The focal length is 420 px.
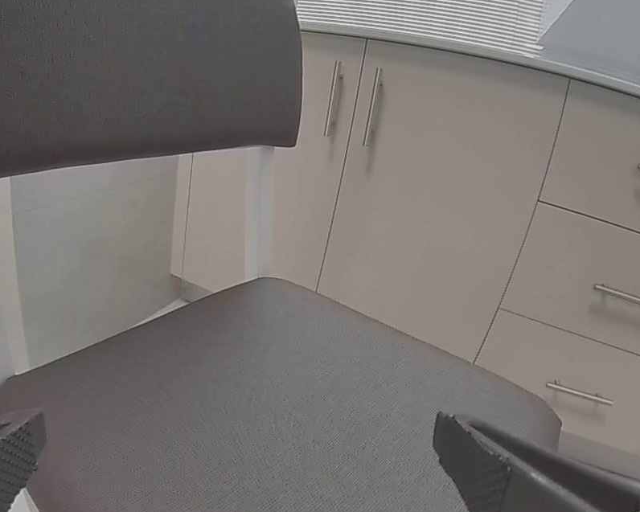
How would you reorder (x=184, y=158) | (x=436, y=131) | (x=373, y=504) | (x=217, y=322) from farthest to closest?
1. (x=184, y=158)
2. (x=436, y=131)
3. (x=217, y=322)
4. (x=373, y=504)

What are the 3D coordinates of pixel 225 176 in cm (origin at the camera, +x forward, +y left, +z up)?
(94.2, 21.7, 18.5)

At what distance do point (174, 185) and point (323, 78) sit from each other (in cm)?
46.2

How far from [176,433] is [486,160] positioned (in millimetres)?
694

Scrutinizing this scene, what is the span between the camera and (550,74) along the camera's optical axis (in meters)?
0.659

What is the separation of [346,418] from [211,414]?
4.07 inches

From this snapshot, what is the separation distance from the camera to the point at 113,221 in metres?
0.830

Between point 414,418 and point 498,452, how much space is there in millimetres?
270

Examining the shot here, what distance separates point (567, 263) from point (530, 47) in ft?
2.166

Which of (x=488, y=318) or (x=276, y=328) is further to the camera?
(x=488, y=318)

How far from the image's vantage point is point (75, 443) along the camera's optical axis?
0.237 m

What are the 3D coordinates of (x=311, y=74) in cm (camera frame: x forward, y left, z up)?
(79.6, 0.8, 36.3)

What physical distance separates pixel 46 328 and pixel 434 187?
2.732 feet

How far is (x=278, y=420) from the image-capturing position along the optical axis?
0.304 metres

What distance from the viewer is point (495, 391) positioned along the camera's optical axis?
0.388m

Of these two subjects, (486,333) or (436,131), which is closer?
(436,131)

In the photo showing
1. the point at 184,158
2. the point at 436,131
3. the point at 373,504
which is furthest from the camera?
the point at 184,158

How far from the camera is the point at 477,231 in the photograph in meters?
0.796

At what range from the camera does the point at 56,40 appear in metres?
0.214

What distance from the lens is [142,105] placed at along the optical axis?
291 millimetres

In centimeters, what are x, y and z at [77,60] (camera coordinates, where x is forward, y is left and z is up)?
(23.2, 16.1, 13.3)

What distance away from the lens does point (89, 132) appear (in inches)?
10.16

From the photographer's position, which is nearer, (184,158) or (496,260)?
(496,260)
